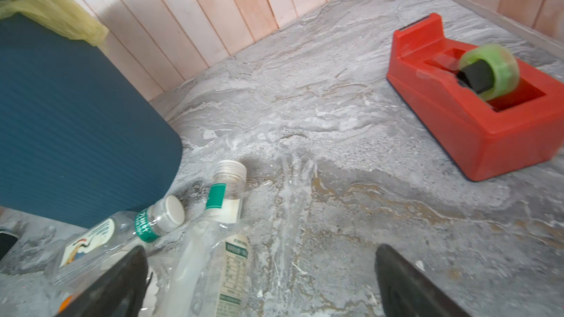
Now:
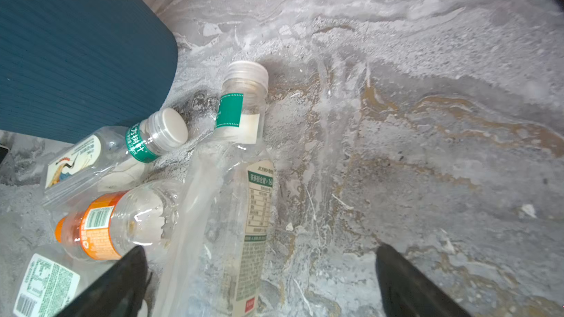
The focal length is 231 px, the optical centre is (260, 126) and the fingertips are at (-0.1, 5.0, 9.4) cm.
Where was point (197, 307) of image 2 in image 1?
out of view
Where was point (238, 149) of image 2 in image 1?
[222, 228]
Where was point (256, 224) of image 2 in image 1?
[230, 286]
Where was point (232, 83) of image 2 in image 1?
[219, 176]
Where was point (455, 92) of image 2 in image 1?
[370, 180]
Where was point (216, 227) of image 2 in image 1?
[200, 300]
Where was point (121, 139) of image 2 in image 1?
[130, 222]
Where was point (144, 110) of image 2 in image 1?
[151, 197]
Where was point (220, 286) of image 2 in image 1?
out of view
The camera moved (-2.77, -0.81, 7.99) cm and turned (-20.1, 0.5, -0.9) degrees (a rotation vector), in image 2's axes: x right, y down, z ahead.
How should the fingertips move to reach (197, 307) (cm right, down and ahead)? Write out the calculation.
Match in image 1: out of view, so can't triangulate
Estimated depth ≈ 13.8 cm
Right of the camera ≈ -3.7 cm
Down from the camera ≈ 10.2 cm
From the fingertips = (right, down, depth) - fingertips = (-3.7, 10.2, 13.8) - (-0.1, 5.0, 9.4) = (-3.6, 5.2, 4.4) cm
Would closing now pinch that exact spot? no
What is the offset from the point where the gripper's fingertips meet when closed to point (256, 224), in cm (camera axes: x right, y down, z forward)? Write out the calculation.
Match in image 1: (230, 286)
Lens distortion: small, but non-square pixels can throw off triangulation
Estimated depth ≈ 16.1 cm
Right of the camera ≈ -0.3 cm
Down from the camera ≈ 6.4 cm
From the fingertips = (right, down, depth) - fingertips = (-0.3, 6.4, 16.1) - (-0.1, 5.0, 9.4) = (-0.2, 1.4, 6.7) cm
Would closing now pinch that exact spot? no
